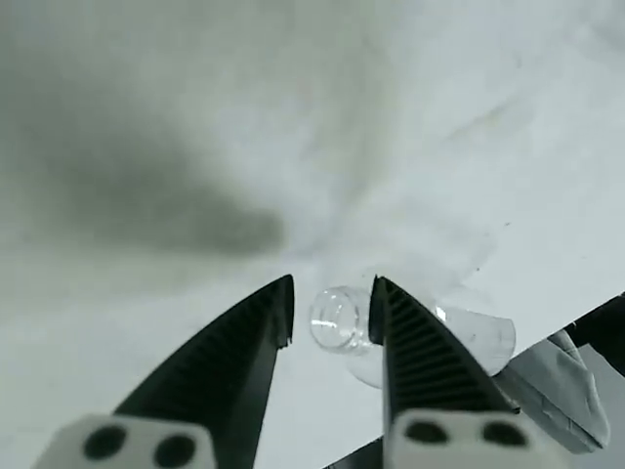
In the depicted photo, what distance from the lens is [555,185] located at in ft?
0.699

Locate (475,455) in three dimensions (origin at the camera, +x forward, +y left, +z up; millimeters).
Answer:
(69, -24, -35)

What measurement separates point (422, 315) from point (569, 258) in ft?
0.831

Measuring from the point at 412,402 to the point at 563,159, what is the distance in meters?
0.158

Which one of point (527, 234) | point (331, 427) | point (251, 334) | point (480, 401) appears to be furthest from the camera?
point (331, 427)

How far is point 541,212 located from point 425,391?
6.87 inches

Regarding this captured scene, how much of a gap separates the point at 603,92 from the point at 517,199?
5.5 centimetres

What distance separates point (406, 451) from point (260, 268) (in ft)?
0.291

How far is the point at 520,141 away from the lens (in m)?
0.168

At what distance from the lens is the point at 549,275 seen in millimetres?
323

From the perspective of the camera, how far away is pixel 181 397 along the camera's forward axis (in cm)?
8.8

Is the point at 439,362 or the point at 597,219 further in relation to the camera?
the point at 597,219

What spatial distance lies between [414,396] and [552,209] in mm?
185

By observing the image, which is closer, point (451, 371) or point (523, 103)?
point (451, 371)

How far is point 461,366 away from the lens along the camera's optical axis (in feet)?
0.309

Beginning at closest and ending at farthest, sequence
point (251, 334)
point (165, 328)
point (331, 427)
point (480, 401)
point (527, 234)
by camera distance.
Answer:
1. point (480, 401)
2. point (251, 334)
3. point (165, 328)
4. point (527, 234)
5. point (331, 427)

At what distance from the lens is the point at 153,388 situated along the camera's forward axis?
90 millimetres

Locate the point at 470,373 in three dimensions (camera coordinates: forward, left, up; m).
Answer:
(0.092, -0.031, -0.029)

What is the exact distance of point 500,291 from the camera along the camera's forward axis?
0.969ft

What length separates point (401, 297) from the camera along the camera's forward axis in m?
0.123

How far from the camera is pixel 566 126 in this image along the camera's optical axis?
6.94 inches

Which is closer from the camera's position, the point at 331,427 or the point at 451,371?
the point at 451,371

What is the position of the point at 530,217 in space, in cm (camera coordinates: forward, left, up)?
(22.7, -10.7, 0.9)
